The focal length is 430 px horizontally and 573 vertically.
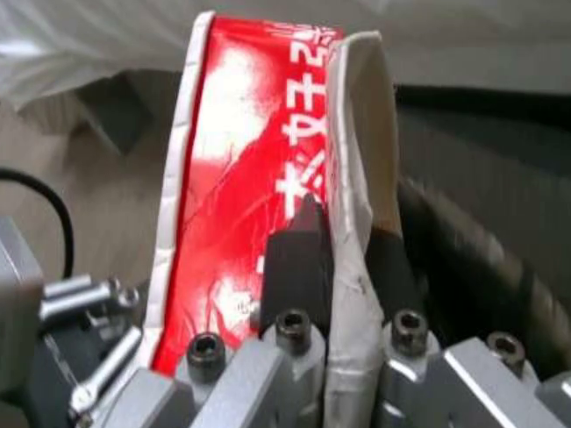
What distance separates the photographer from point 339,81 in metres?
0.124

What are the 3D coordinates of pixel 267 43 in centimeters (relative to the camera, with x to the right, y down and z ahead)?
(-0.7, -5.2, 17.2)

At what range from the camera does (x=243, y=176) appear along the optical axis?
0.156m

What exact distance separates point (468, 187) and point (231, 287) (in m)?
0.372

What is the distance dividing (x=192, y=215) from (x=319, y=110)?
5.5 centimetres

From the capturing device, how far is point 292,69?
16.7cm

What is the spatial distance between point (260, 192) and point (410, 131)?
0.337m

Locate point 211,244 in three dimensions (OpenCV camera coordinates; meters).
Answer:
(-0.025, 0.008, 0.148)

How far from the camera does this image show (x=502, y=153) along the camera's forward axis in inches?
15.81

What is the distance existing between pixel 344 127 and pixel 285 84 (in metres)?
0.053

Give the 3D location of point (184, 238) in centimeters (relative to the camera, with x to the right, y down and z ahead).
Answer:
(-3.5, 0.6, 15.0)

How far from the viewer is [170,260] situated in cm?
14.6

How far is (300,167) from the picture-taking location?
153 mm

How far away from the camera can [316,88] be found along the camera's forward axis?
163mm

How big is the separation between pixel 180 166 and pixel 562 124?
36.3 cm

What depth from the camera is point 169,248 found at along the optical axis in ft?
0.478

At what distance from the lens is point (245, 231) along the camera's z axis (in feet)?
0.486
